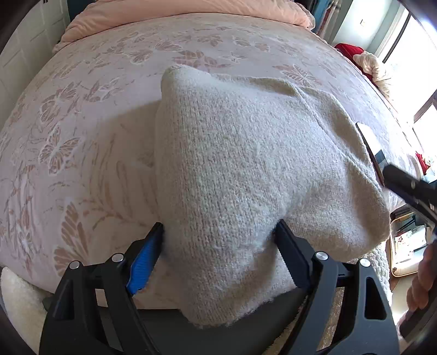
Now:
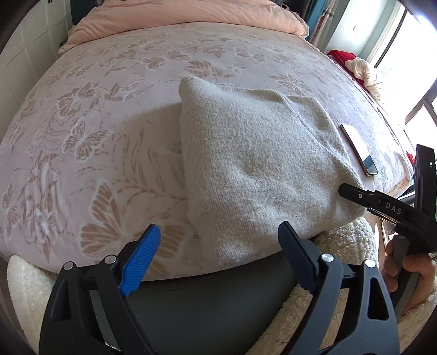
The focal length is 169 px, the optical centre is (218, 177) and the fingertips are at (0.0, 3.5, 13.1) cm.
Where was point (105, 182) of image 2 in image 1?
[72, 201]
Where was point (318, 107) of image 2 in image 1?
[337, 104]
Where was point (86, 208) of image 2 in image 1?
[56, 229]
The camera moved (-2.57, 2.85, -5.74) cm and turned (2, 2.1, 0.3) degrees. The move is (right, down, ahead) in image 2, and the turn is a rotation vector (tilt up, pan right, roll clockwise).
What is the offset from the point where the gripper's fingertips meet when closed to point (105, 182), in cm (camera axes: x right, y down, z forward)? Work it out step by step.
Same point in image 1: (72, 201)
Lens distortion: too large to triangulate
Estimated depth ≈ 19.7 cm
Right of the camera ≈ -15.7 cm
Down from the camera ≈ 0.6 cm
Offset = (right, down, depth) - fingertips = (-15.7, 0.6, 19.7) - (0.0, 3.5, 13.1) = (-15.7, -2.9, 6.6) cm
Would closing now pinch that exact spot? no
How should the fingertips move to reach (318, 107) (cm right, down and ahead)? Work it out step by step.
Same point in image 1: (337, 104)
Lens distortion: too large to triangulate
Estimated depth ≈ 23.9 cm
Right of the camera ≈ 17.7 cm
Down from the camera ≈ -12.3 cm
Offset = (right, down, depth) - fingertips = (17.7, -12.3, 23.9) - (0.0, 3.5, 13.1) = (17.7, -15.8, 10.8) cm
Would closing now pinch that exact spot? no
